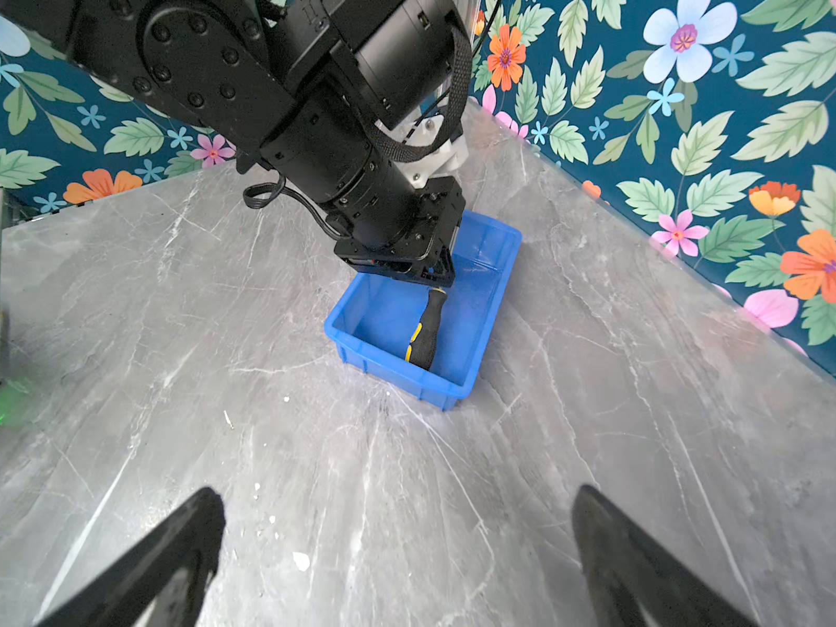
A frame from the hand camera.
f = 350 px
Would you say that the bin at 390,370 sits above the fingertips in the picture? Yes.
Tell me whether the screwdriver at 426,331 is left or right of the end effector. Right.
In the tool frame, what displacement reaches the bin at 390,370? Right 0.002 m; down 0.086 m; forward 0.168 m.
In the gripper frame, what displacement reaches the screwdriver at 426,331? Right 0.036 m; down 0.084 m; forward 0.221 m.
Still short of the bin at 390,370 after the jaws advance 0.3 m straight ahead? No.
